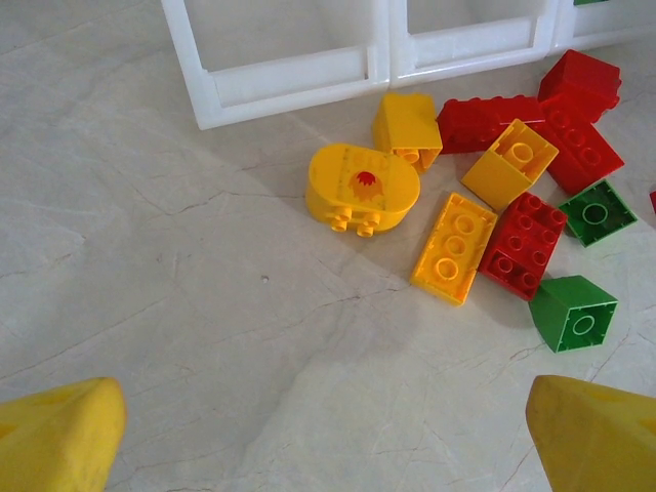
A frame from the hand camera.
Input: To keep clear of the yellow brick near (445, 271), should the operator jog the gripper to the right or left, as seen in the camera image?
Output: left
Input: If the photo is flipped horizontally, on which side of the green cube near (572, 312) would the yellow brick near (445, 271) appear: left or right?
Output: right
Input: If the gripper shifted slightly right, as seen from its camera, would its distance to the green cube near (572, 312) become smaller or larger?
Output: smaller
